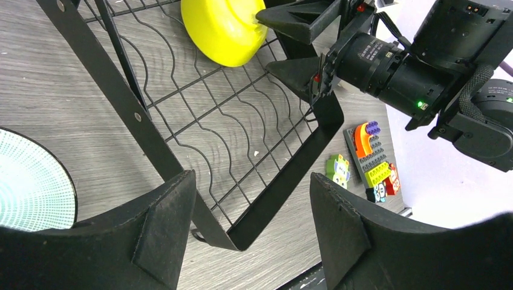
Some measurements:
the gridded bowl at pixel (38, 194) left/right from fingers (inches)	5.8 left
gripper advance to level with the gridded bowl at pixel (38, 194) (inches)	0.2
